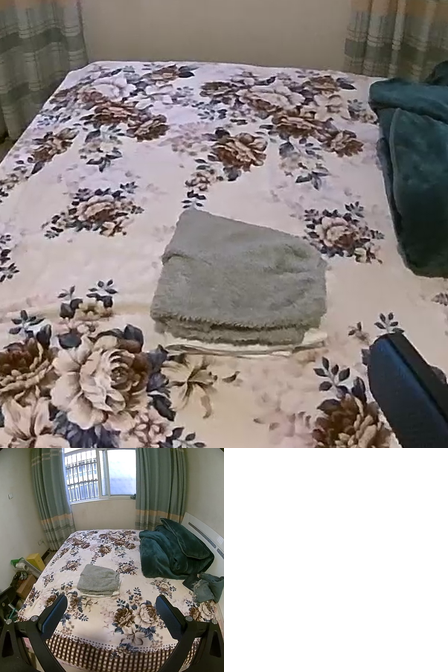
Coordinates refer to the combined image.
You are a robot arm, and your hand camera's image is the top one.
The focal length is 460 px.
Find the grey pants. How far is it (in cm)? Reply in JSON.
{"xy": [241, 282], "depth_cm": 67.7}
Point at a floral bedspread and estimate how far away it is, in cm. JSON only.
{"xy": [116, 159], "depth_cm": 114.3}
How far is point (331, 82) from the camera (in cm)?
147.6
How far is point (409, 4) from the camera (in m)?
1.405
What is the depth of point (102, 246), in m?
0.896
